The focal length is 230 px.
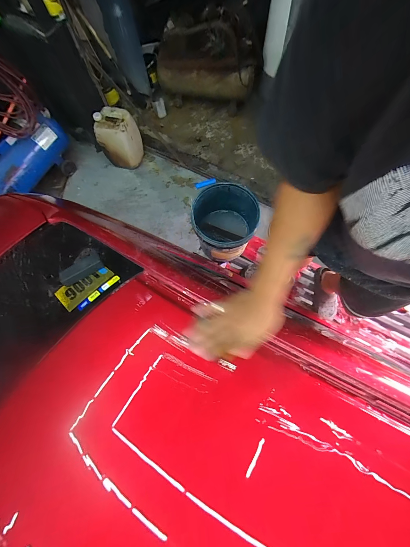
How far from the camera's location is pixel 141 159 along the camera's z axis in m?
2.39

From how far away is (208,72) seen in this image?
2028 millimetres

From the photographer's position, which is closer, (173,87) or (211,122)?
(173,87)

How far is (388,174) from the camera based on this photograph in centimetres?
19.9

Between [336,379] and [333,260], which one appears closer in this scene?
[336,379]

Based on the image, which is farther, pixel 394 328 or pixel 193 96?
pixel 193 96

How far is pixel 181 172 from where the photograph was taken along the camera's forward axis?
7.617ft

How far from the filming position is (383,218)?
24.0cm

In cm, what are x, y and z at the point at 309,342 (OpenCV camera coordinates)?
(21.2, 14.0, 45.8)

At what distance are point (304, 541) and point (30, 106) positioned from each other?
331.2 cm

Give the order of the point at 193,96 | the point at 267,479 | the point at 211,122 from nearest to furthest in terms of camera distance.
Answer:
the point at 267,479, the point at 193,96, the point at 211,122

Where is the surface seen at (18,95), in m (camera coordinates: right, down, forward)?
(-1.530, -1.460, 1.942)

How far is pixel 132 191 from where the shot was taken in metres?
2.31

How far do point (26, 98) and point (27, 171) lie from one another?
1.940ft

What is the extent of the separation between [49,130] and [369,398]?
2.93m

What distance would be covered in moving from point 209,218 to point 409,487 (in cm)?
137.3

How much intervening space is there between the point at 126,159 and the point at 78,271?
2108mm

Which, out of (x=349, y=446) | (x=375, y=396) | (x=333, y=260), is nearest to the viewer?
(x=375, y=396)

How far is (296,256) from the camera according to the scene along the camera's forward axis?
390 millimetres

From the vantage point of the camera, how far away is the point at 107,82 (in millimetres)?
2207

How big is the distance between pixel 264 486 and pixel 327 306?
0.87 meters

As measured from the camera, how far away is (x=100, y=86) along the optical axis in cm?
217.9

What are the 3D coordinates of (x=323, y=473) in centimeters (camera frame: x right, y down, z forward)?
(55.7, 93.9, 105.0)
